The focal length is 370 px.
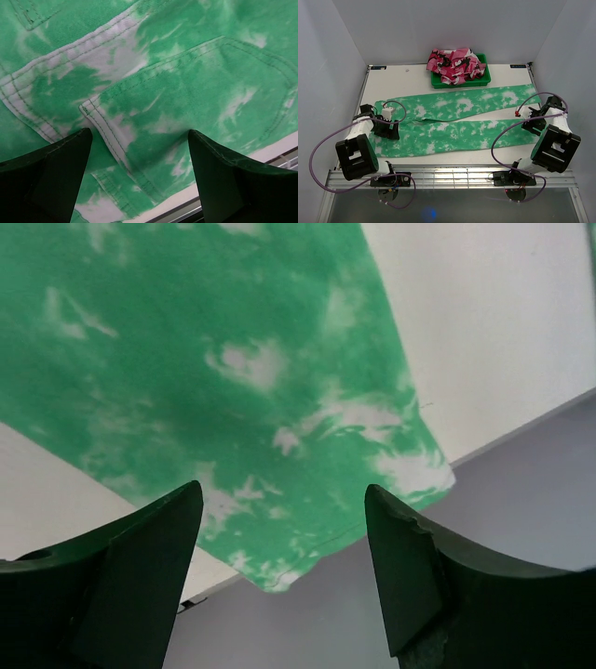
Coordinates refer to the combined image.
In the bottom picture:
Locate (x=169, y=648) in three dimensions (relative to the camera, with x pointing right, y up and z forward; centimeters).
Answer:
(-10.1, -15.6, 28.5)

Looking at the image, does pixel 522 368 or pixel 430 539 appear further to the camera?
pixel 522 368

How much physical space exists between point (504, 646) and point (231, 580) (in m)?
0.221

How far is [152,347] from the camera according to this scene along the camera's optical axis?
0.463 feet

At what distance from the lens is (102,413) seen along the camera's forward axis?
15.4 centimetres

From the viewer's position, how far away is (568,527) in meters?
0.213

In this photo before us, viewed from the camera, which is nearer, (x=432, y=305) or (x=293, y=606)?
(x=432, y=305)

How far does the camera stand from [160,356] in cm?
14.4

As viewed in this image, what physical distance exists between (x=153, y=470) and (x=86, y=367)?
0.057m

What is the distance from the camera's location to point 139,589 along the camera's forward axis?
0.089 m

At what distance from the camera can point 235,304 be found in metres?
0.140

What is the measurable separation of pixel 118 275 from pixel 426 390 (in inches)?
5.78

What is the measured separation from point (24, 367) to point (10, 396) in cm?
1.5

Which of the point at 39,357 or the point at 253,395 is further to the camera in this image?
the point at 253,395

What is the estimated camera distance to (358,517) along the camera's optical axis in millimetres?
233

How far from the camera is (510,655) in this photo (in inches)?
2.19

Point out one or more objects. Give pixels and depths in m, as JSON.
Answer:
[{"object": "leg hem", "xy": [294, 565], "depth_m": 0.243}]

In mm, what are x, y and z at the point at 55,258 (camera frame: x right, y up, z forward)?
(-79, 63, 117)
